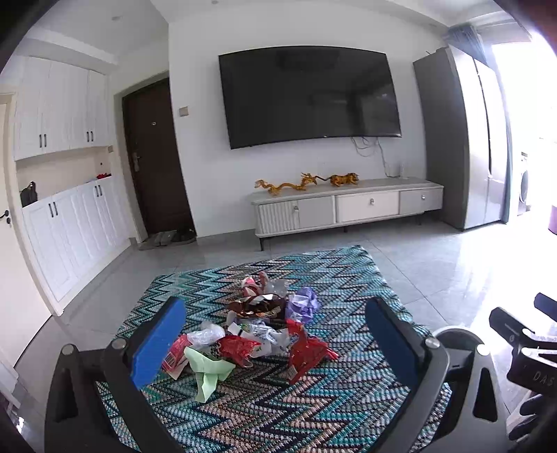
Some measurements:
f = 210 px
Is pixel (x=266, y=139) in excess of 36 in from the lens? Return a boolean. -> True
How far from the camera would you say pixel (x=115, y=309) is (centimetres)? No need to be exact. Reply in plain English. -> The camera sees pixel (x=115, y=309) at a depth of 105 cm.
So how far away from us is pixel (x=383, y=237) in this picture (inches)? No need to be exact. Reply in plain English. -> Pixel (x=383, y=237) sits 62 in from the camera.
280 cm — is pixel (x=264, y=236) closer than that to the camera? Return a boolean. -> True
